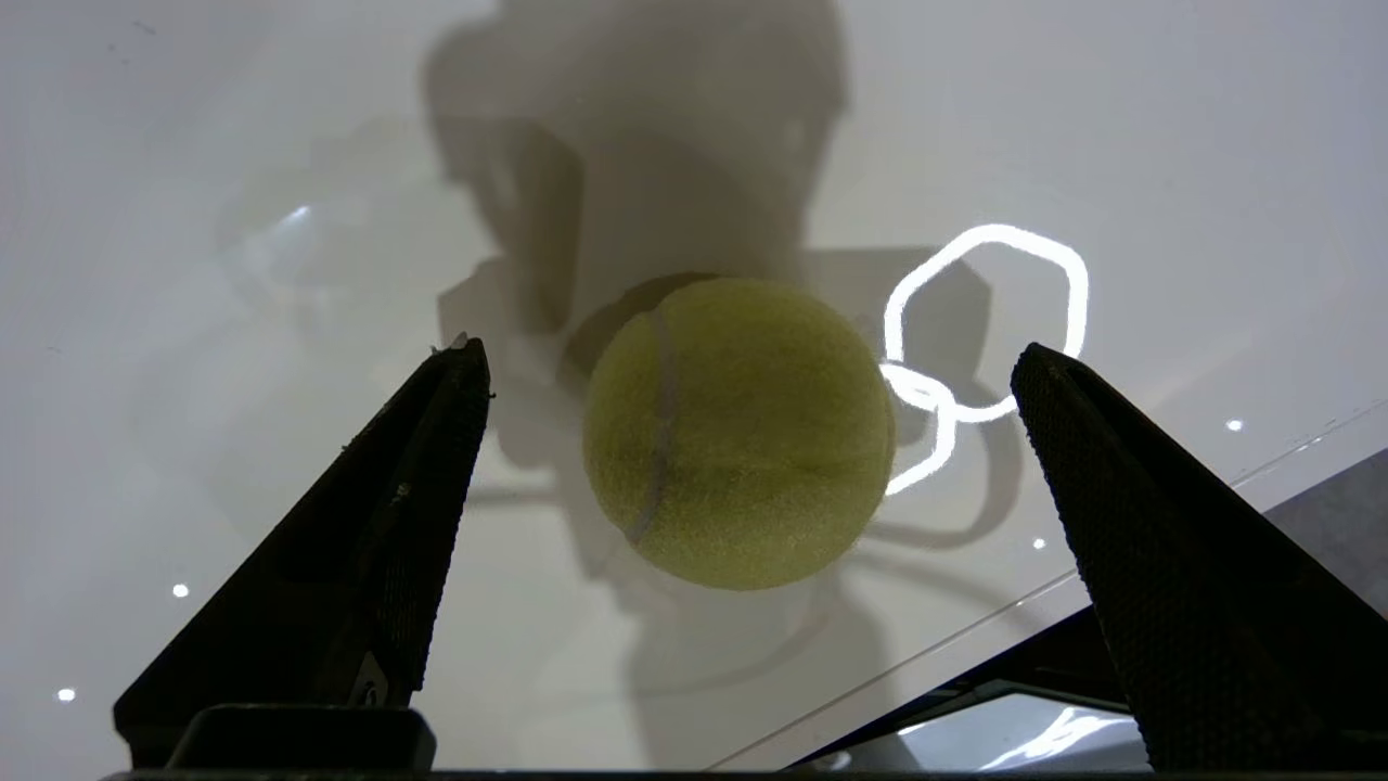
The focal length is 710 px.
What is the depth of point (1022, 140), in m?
0.157
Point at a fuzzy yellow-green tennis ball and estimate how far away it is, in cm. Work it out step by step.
Location: (740, 424)
Edge pixels: (584, 421), (892, 447)
Span in pixels = sqrt((892 - 584)**2 + (447 - 421)**2) = 309 px
True span ~ 5.6 cm
Distance from the camera = focal length * true span / span in pixels = 710 * 5.6 / 309 = 12.9 cm
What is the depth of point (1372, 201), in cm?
16.8
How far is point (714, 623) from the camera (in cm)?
21.8
